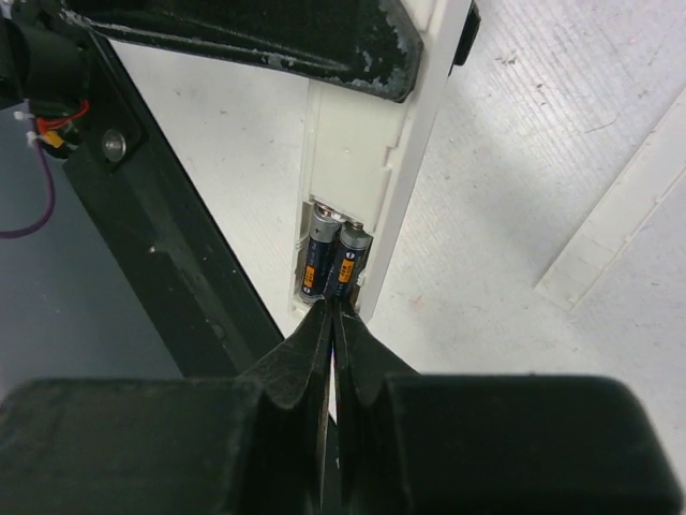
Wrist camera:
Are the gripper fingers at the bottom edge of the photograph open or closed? Closed or nearly closed.
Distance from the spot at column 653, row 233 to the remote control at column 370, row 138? 9.5 inches
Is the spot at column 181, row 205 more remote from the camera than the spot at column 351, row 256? yes
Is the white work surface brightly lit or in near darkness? Brightly lit.
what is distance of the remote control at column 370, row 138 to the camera 4.0 inches
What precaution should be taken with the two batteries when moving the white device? Avoid tipping them out.
